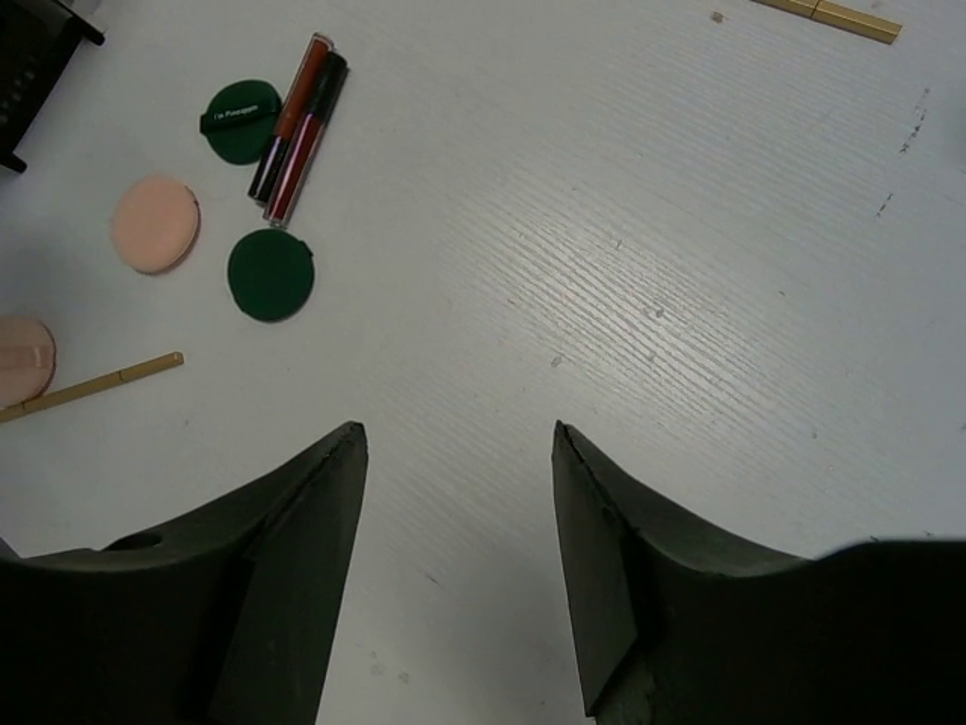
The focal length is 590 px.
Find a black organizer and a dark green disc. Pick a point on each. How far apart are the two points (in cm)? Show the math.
Black organizer: at (41, 30), depth ≈ 37.2 cm
Dark green disc: at (269, 265), depth ≈ 34.0 cm
Gap in the image plane ≈ 22.1 cm
Depth gap = 37.2 - 34.0 = 3.2 cm
Distance = sqrt(gap in the image plane^2 + depth gap^2) = sqrt(22.1^2 + 3.2^2) = 22.3 cm
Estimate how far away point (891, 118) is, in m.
0.280
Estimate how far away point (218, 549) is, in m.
0.071
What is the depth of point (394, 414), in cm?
31.9
